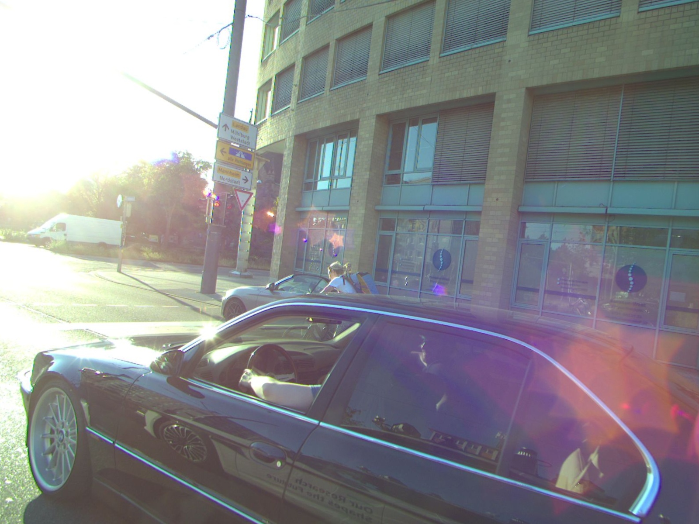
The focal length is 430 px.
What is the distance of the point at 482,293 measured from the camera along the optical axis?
12372 millimetres

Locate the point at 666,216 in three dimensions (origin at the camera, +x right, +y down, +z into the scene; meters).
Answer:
(7.65, -1.06, 10.11)

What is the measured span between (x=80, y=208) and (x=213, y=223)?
134ft

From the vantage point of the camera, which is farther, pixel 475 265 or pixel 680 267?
pixel 475 265

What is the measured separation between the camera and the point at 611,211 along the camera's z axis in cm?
1082

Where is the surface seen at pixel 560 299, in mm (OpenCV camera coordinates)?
(5872, 1008, 11729)

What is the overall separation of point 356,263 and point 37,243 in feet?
99.0

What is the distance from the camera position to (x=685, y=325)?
10043mm

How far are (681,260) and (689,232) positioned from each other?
1.09 m

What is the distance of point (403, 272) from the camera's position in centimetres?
1523

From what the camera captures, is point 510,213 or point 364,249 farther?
point 364,249

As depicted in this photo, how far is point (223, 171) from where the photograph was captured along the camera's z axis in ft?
49.3

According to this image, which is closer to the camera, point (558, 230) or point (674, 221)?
point (674, 221)

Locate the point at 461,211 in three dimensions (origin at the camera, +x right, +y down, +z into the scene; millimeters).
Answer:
(3556, -1533, 13538)

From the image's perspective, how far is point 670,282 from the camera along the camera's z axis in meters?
10.2

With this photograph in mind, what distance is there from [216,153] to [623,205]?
40.6 ft

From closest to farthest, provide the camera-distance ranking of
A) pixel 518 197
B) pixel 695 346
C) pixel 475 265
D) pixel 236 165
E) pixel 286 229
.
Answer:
pixel 695 346
pixel 518 197
pixel 475 265
pixel 236 165
pixel 286 229

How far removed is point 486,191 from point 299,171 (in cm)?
1026

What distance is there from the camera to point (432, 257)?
1456 centimetres

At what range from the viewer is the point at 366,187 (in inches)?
625

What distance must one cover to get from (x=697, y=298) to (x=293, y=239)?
1520 centimetres

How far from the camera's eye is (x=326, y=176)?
21.2 metres

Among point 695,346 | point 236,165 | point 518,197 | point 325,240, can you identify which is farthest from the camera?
point 325,240
